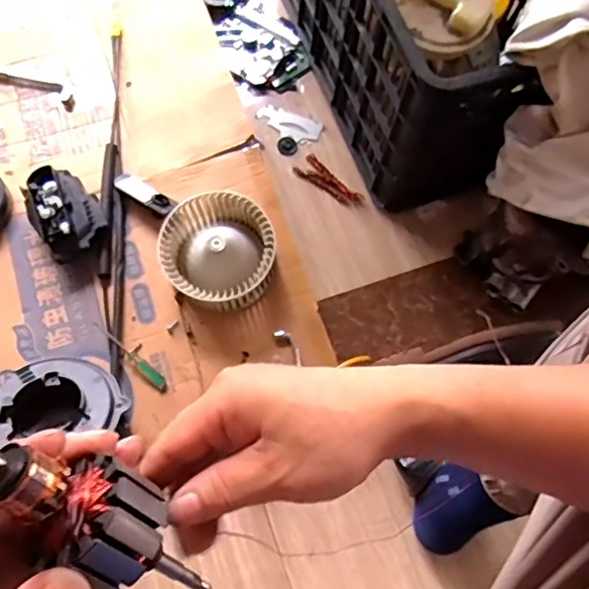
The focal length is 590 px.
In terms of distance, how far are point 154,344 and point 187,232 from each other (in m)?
0.156

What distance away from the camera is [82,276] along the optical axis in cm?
79.3

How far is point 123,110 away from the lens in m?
0.878

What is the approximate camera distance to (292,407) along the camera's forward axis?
0.266 meters

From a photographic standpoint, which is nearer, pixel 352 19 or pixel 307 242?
pixel 352 19

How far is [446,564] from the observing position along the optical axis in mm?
715

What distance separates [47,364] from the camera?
71.3 cm

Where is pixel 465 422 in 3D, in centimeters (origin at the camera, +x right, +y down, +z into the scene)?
(7.9, 5.9, 27.2)

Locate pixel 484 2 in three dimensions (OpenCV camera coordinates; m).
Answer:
(0.209, -0.321, 0.647)

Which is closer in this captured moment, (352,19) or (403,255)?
(352,19)

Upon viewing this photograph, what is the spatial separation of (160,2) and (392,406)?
2.886 ft

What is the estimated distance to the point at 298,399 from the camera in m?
0.269

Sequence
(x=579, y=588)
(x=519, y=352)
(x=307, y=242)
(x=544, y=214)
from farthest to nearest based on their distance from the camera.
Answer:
(x=307, y=242), (x=519, y=352), (x=544, y=214), (x=579, y=588)

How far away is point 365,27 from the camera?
28.01 inches

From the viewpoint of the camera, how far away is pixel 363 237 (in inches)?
33.44

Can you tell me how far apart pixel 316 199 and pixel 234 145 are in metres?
0.141

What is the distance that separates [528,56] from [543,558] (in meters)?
0.470

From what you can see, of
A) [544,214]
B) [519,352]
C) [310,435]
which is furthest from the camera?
[519,352]

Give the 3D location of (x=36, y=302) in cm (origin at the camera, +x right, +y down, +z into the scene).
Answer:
(-34.3, 1.0, 78.2)

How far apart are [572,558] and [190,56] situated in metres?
0.819

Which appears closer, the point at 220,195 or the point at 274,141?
the point at 220,195

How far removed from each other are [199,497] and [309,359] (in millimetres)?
482

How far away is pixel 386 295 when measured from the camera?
32.26 inches
